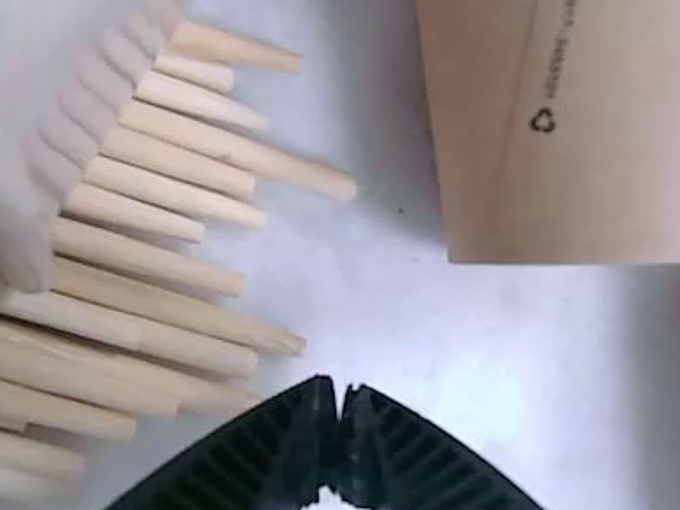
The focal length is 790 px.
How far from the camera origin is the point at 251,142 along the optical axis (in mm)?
146

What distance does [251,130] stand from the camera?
0.486ft

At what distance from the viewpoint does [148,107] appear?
140mm

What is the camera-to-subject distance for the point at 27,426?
0.135m

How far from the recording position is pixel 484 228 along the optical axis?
5.12 inches

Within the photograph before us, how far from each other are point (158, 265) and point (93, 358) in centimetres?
1.9

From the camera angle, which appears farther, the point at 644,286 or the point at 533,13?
the point at 644,286

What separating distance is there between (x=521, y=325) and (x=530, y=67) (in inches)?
2.33

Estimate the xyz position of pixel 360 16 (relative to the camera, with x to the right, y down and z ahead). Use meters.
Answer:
(0.004, -0.046, 0.153)

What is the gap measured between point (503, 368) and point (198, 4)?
91 mm

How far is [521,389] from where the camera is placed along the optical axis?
0.522 feet

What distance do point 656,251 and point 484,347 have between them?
0.052 meters

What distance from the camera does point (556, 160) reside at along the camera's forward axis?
0.119 metres

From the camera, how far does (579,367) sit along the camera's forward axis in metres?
0.162

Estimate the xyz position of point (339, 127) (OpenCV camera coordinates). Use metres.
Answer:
(0.000, -0.024, 0.150)

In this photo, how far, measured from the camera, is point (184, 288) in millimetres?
142

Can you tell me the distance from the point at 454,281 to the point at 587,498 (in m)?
0.055

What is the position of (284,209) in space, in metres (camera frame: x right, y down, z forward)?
(-0.010, -0.008, 0.147)
